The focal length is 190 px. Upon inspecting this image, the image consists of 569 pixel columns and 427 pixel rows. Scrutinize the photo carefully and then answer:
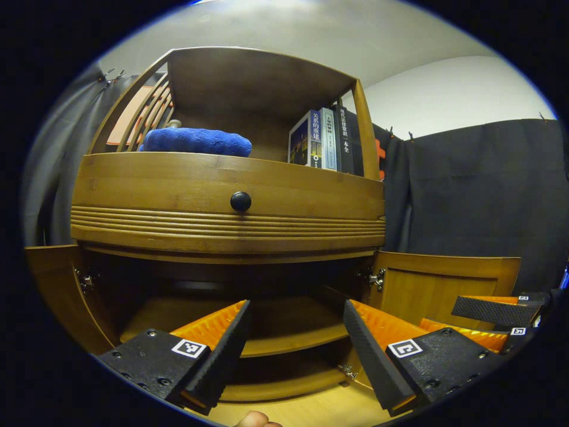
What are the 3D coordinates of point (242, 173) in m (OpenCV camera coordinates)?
(-0.055, -0.059, 0.236)

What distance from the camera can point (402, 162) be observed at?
912 mm

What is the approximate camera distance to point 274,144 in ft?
2.02

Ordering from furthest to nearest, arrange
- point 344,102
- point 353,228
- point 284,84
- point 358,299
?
point 344,102 > point 284,84 > point 358,299 > point 353,228

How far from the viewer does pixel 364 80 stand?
5.047 ft

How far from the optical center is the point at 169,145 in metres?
0.22

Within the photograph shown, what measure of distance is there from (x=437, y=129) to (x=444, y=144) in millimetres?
256

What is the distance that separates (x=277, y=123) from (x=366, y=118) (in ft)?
1.18

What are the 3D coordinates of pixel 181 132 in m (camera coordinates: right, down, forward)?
(-0.156, -0.135, 0.228)

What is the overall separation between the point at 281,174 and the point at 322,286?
1.312ft

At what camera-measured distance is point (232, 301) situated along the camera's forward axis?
468 millimetres

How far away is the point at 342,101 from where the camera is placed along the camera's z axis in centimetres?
53.3

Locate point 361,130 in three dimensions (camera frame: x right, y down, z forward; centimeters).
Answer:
(17.3, -21.9, 37.4)

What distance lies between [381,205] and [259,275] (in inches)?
16.55

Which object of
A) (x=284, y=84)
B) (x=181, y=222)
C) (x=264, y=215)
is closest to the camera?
(x=181, y=222)

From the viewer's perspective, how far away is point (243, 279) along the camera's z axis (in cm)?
54.3

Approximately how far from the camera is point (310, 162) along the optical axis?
0.42 metres

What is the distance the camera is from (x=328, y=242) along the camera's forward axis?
267mm

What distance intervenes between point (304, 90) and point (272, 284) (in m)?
0.70

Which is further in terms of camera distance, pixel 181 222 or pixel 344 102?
pixel 344 102

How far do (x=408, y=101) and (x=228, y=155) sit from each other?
1.71 metres

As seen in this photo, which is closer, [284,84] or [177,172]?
[177,172]

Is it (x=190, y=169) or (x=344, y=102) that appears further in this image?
(x=344, y=102)
